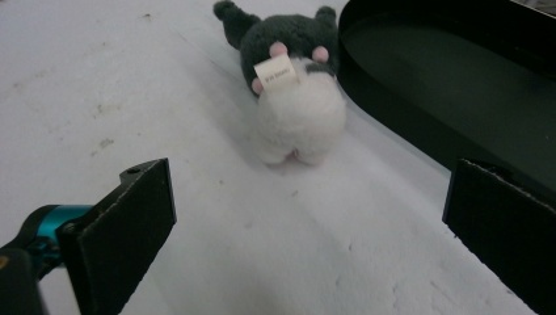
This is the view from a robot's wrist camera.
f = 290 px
Between the toy at <297, 84> and the tray wall at <420, 124>, the one that comes first in depth is the toy.
In this photo, of the spot at pixel <62, 181> and the spot at pixel <218, 261>, the more distant one is the spot at pixel <62, 181>.
The camera sees the spot at pixel <484, 269> at a depth of 5.8in.
Looking through the camera, the spot at pixel <411, 177> is about 7.0in away.
The distance between the lens and the spot at pixel <55, 158> is 7.1in.
The camera is separated from the spot at pixel <396, 79> by 8.8in.
From where the picture was taken, the spot at pixel <367, 238> is about 6.1in away.
